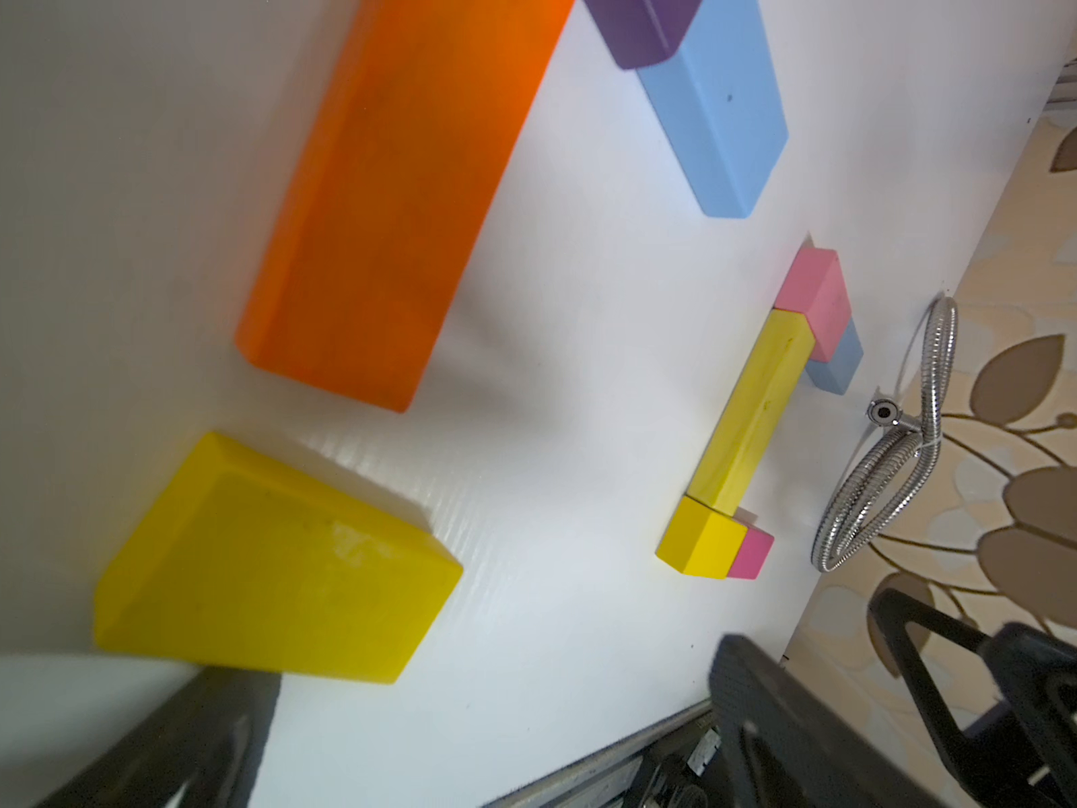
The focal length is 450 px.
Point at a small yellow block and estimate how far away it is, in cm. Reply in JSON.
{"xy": [269, 560], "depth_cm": 7.5}
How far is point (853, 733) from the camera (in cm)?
6.6
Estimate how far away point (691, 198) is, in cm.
14.1
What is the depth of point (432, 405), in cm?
10.3
